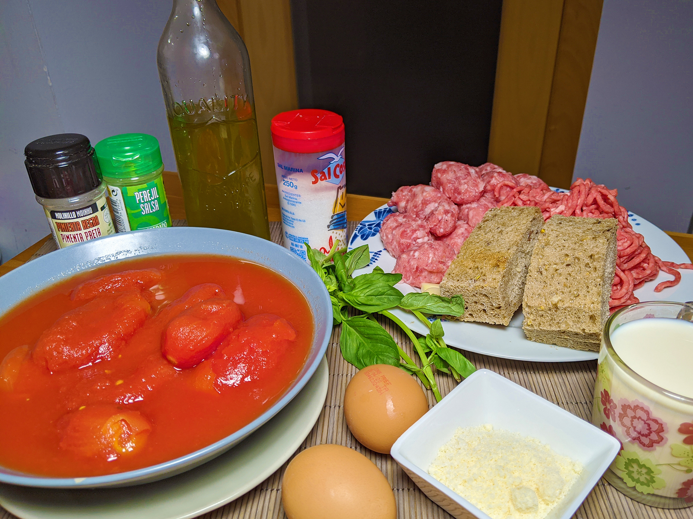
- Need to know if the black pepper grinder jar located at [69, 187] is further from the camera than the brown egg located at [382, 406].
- Yes.
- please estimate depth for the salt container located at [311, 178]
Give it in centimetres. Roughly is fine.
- 56cm.
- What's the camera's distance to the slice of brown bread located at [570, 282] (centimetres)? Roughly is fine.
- 50cm.
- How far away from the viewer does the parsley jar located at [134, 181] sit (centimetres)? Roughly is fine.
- 56cm.
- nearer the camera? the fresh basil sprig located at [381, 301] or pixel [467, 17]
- The fresh basil sprig located at [381, 301].
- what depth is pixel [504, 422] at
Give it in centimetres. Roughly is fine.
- 44cm.
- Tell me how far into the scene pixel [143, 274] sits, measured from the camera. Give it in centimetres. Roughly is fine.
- 50cm.
